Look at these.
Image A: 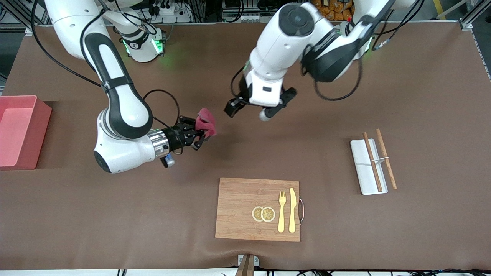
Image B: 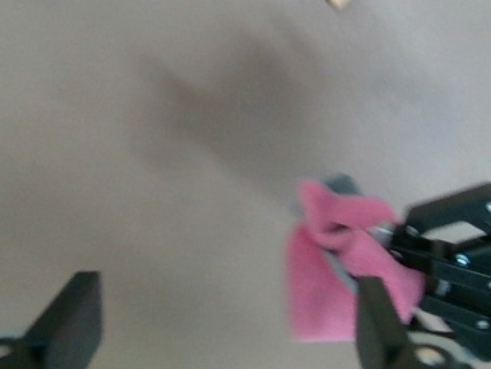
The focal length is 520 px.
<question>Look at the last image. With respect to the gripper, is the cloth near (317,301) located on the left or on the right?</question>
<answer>right</answer>
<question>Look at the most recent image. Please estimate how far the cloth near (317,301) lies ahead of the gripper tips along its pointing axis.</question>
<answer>10.2 centimeters</answer>
